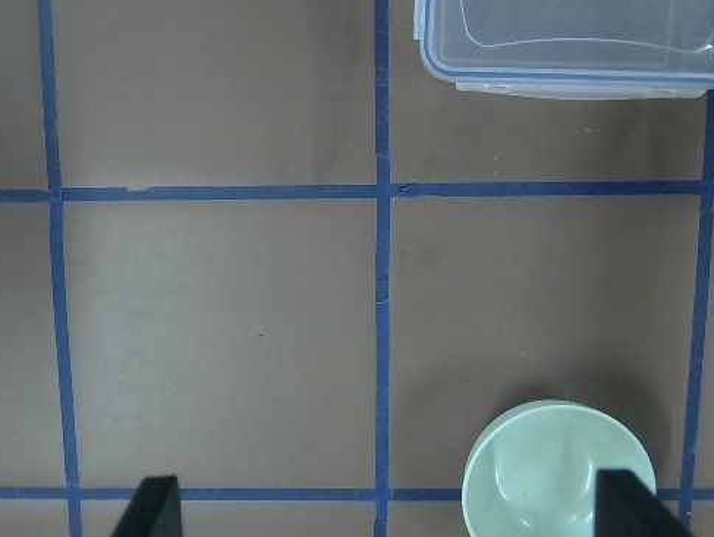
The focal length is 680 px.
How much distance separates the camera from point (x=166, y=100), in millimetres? Approximately 490 millimetres.
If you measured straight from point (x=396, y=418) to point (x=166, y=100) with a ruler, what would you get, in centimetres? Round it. I get 30 centimetres.
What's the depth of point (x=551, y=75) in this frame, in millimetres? 421 millimetres.
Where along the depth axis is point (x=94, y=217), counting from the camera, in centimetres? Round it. Close to 50 centimetres.
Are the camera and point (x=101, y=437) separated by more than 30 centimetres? Yep
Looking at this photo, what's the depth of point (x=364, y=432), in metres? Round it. It's roughly 0.54 metres from the lens.
